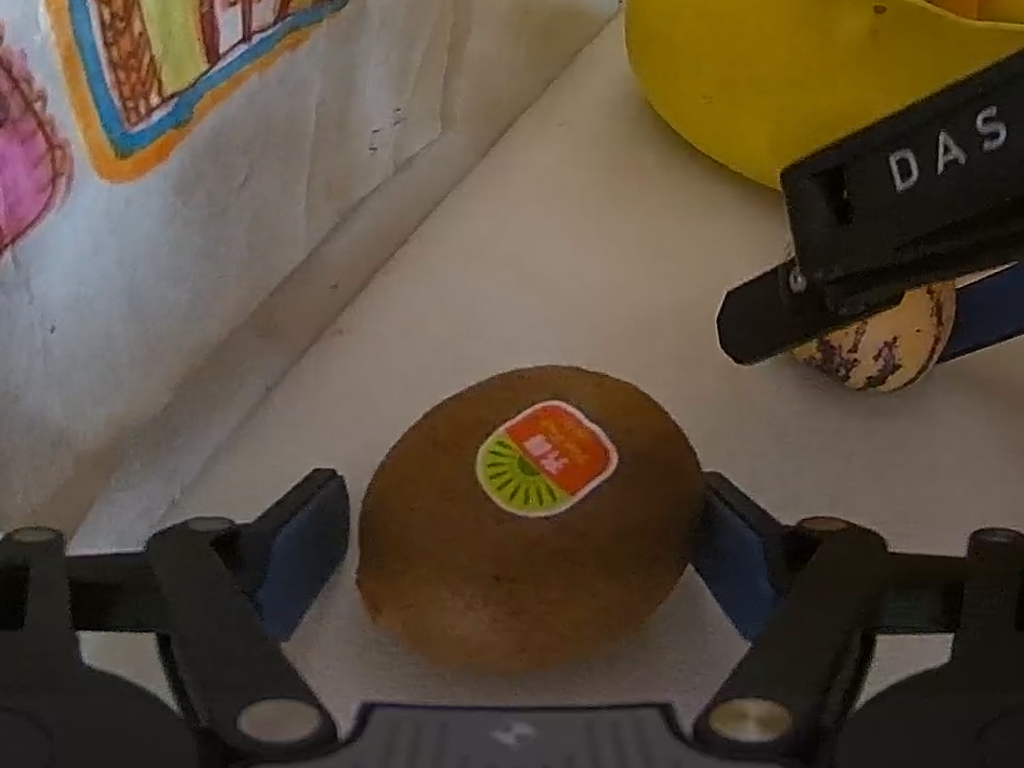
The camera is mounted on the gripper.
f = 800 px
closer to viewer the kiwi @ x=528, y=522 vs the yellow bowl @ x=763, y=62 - The kiwi
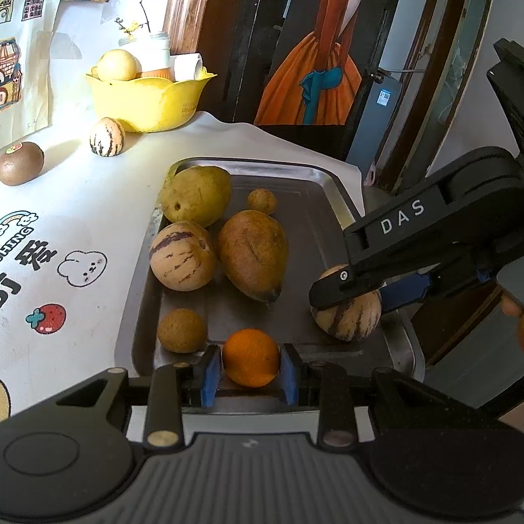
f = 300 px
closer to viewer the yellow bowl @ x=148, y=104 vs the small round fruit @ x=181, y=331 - The small round fruit
